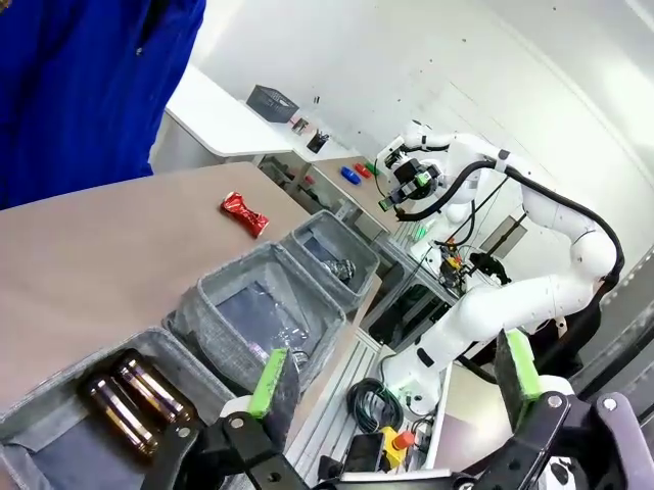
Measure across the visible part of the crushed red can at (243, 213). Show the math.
Actual size: about 12.0 cm
Endpoints: (226, 198), (263, 230)
Size in pixels = sqrt((263 - 226)^2 + (230 - 198)^2) = 49 px
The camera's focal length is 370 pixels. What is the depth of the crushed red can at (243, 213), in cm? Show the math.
Distance = focal length * actual size / size in pixels = 370 * 12.0 / 49 = 90.6 cm
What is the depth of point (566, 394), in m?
0.088
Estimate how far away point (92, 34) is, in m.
0.443
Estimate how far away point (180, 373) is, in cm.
45.1
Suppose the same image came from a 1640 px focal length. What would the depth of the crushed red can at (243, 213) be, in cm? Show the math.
Distance = focal length * actual size / size in pixels = 1640 * 12.0 / 49 = 401.6 cm
